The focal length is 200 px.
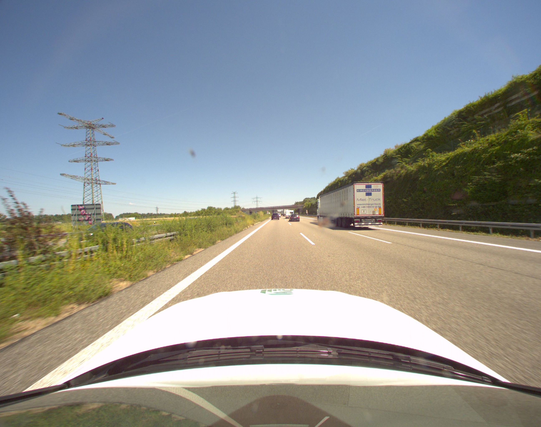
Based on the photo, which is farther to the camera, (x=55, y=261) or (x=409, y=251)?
(x=409, y=251)

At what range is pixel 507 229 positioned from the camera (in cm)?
1300

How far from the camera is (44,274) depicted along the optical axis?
3.62 metres

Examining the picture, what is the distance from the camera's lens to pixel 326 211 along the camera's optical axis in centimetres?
2663

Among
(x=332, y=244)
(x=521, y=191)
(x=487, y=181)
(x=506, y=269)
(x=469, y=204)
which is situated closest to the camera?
(x=506, y=269)

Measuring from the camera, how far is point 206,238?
427 inches

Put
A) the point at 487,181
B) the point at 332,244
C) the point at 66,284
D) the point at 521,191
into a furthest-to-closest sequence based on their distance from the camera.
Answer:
the point at 487,181
the point at 521,191
the point at 332,244
the point at 66,284

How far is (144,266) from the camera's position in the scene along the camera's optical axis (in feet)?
17.5

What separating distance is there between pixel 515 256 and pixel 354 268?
564cm

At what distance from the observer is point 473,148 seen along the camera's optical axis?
17.2 m

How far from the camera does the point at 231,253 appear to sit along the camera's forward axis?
7892mm

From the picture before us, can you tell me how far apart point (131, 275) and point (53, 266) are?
54.1 inches

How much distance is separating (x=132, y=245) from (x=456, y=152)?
25.8 metres

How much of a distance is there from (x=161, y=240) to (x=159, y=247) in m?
1.22

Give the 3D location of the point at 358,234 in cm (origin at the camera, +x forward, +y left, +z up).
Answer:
(1391, -575, -147)

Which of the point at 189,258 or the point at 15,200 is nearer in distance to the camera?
the point at 15,200

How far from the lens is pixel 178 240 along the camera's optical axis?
9.42 meters

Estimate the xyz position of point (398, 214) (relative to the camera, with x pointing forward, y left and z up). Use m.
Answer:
(25.61, -15.68, -0.30)

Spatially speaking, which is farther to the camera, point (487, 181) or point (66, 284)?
point (487, 181)

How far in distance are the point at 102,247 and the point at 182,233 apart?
4351 millimetres

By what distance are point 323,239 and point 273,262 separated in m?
5.92

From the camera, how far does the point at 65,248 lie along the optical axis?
4711 millimetres

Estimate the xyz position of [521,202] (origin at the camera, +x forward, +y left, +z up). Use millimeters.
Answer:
(12768, -15563, 577)
